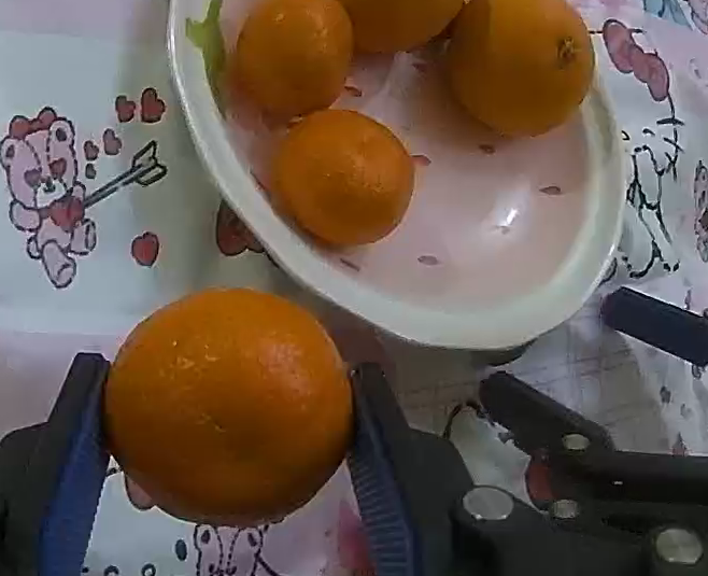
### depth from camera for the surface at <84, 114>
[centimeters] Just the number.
18.5

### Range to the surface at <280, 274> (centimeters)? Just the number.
21.1

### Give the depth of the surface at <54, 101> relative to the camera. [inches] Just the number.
7.1

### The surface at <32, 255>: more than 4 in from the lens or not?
Yes

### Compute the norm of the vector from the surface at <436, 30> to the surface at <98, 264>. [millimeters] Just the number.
144

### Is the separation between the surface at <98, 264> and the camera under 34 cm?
Yes

